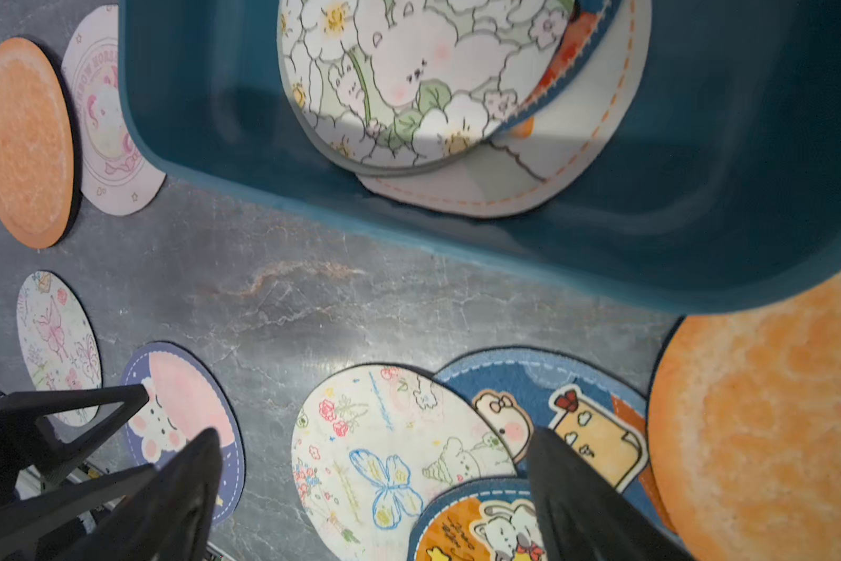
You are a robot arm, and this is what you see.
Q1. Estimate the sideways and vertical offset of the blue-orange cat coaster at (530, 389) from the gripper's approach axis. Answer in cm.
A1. Right 9.5 centimetres; down 7.6 centimetres.

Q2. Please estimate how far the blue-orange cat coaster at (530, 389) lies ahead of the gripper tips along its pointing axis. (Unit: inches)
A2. About 3.8 inches.

